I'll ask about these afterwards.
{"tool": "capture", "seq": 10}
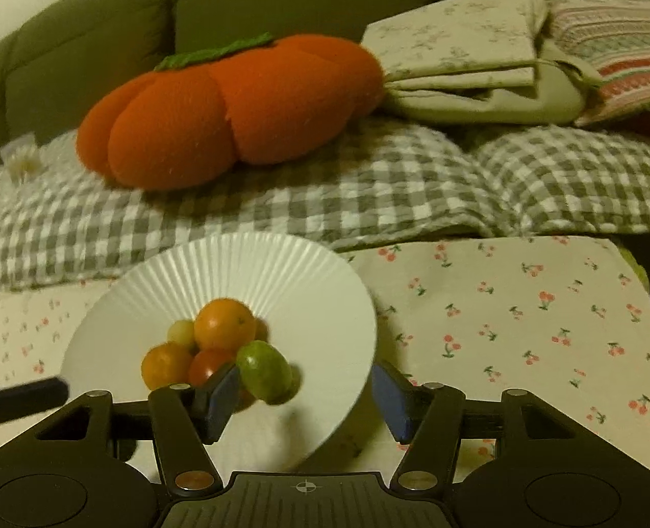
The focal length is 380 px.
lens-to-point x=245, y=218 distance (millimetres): 329
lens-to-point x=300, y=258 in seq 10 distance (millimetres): 272
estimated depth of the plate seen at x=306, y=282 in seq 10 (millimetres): 260
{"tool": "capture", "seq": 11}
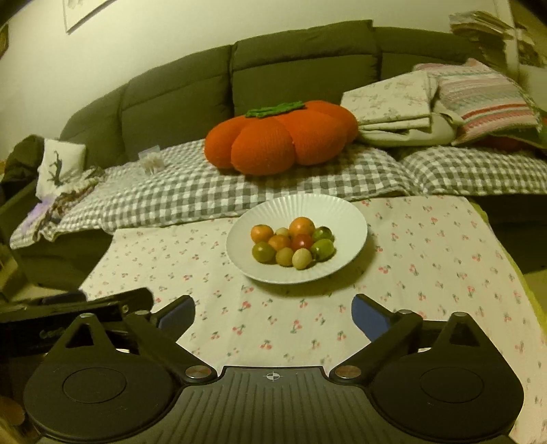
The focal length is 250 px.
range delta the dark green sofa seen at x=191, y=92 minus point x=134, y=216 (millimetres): 347
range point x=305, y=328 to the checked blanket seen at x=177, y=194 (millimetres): 410
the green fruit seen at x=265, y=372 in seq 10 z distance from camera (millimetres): 197
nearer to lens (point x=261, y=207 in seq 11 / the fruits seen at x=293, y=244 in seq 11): fruits seen at x=293, y=244 in seq 11
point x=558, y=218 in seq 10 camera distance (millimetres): 289
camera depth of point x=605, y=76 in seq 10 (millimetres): 331
